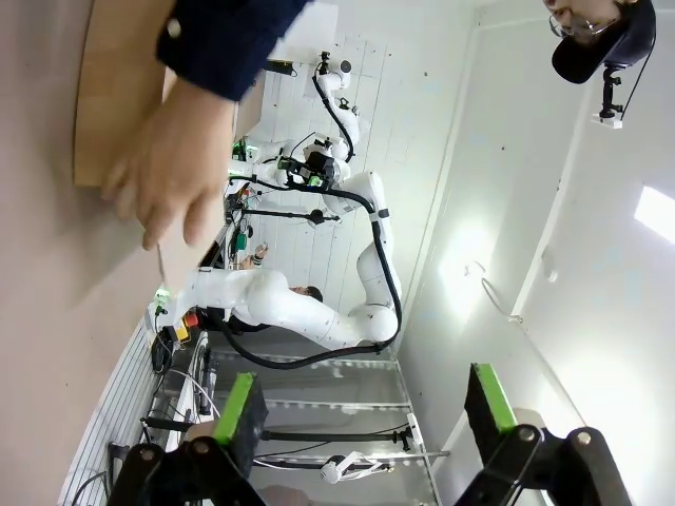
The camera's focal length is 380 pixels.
Depth-wise, of the spot at pixel (449, 329) and the spot at pixel (500, 67), the nearer is the spot at pixel (500, 67).
The spot at pixel (442, 131) sits 3.24 meters from the camera.
The spot at pixel (519, 311) has a depth from the camera of 2.23 meters.
From the spot at pixel (519, 311) to the spot at pixel (442, 131) it is 1.80 meters.
Between the spot at pixel (25, 249) and the spot at pixel (463, 155), the lens is nearest to the spot at pixel (25, 249).
The estimated depth of the spot at pixel (635, 114) from the camera is 1.28 meters.
Going straight from the spot at pixel (449, 329) to the spot at pixel (500, 67) covers 2.20 meters.
